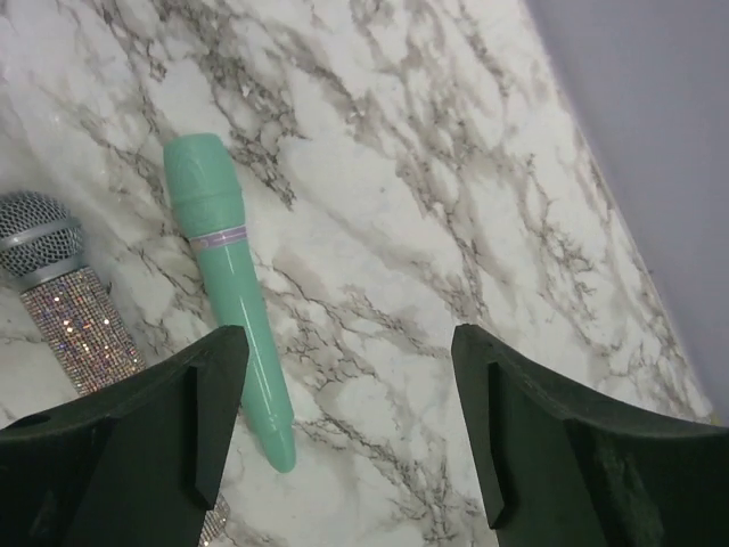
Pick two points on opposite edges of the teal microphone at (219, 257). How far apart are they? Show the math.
Real size ≈ 22.5 cm
Edge pixels: (191, 134), (268, 461)
Size in the image = √((268 - 191)² + (461 - 134)²) = 336 px
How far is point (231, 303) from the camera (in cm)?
29.0
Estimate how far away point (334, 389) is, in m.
0.356
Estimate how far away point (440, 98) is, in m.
0.404
